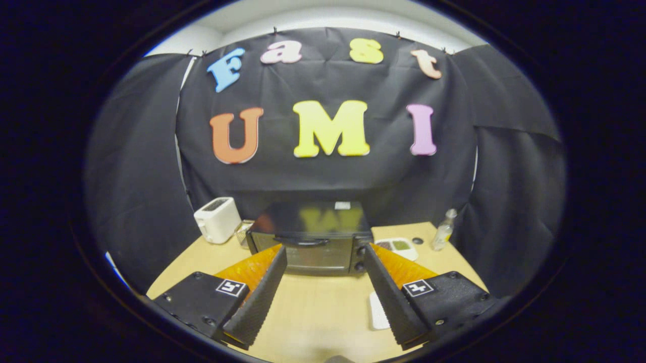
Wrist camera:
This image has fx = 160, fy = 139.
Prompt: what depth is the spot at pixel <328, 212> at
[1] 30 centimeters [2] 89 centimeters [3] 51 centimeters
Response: 3

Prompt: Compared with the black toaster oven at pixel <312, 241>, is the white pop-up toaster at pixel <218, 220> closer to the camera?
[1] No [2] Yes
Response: 1

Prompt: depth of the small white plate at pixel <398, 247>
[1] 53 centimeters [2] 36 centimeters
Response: 1

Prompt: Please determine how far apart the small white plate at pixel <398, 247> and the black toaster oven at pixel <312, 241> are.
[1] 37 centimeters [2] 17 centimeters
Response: 1

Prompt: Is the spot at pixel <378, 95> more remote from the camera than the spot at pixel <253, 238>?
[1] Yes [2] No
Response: 1

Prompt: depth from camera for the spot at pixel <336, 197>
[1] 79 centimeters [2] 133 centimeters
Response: 1

